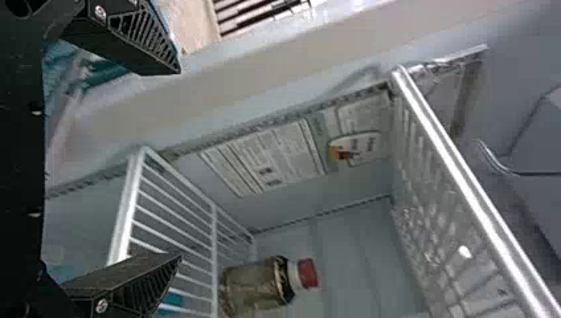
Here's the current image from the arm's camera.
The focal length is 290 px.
> Does the point at (x=527, y=93) lie farther from the camera than the point at (x=232, y=202)? Answer yes or no.
No.
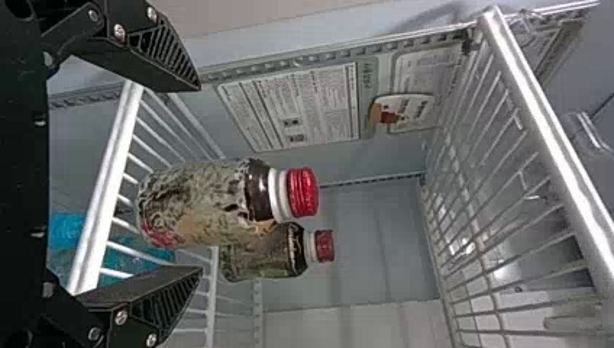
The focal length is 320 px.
> Does the point at (x=393, y=297) lie farther from the camera than the point at (x=32, y=80)? Answer yes or no.
Yes.
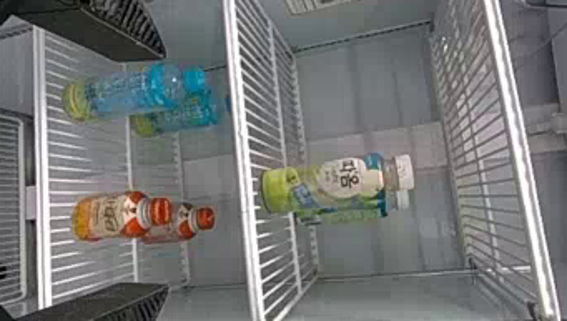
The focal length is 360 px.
> Does the point at (x=188, y=102) lie farther from the camera than the point at (x=226, y=77)? Answer yes or no.
No.
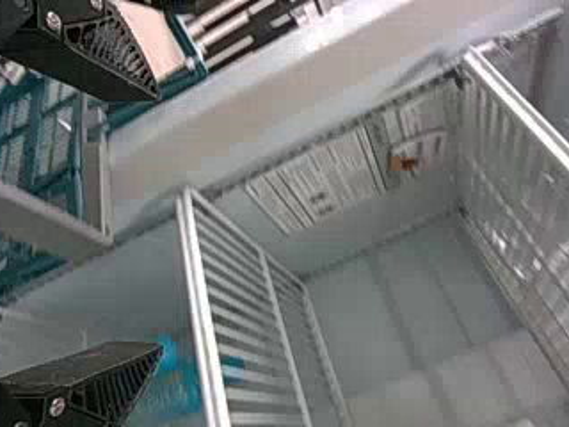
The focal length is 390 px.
> Does the point at (x=512, y=77) lie farther from the camera than the point at (x=228, y=347)? Answer yes or no.
Yes.
